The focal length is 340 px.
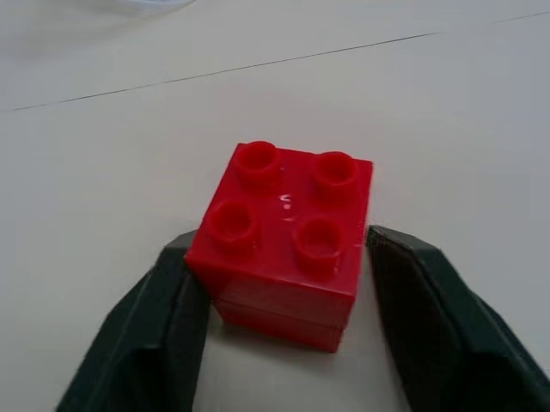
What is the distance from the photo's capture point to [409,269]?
7.5cm

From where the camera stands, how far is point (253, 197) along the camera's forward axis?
7.7 centimetres

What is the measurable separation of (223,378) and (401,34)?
17.0cm

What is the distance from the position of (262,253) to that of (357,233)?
0.064 feet

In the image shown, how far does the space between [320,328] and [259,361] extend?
21 mm

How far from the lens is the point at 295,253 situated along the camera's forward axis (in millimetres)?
66

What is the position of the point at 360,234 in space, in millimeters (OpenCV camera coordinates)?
(18, 6, 69)

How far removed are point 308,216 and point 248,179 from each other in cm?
1.7

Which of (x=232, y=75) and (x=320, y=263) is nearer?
(x=320, y=263)

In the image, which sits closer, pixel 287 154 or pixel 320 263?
pixel 320 263

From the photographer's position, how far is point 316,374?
3.32 inches

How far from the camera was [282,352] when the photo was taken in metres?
0.088

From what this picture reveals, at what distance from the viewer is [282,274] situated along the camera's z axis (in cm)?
6.6

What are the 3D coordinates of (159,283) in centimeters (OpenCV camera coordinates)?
(-2.2, 1.6, 6.8)

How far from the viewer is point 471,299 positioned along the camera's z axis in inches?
2.48

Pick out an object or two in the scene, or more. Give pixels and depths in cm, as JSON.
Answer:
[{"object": "red cube", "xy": [284, 241], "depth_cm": 7.0}]

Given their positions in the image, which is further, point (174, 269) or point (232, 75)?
point (232, 75)

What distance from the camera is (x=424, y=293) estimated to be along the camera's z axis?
69 mm
